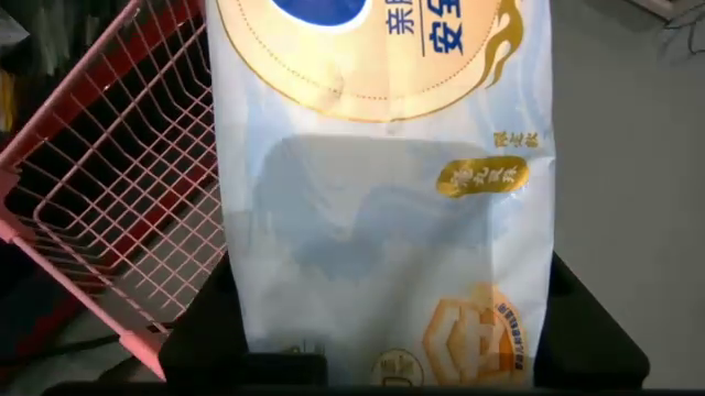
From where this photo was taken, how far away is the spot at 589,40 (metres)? roughly 1.177 metres
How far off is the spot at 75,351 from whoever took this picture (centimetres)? roughly 100.8 centimetres
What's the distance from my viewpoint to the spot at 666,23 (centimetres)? roughly 118.1 centimetres
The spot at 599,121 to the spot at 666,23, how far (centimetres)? roughly 44.9 centimetres
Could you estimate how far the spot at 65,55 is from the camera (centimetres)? roughly 63.8 centimetres
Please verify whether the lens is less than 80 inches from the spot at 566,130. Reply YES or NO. YES
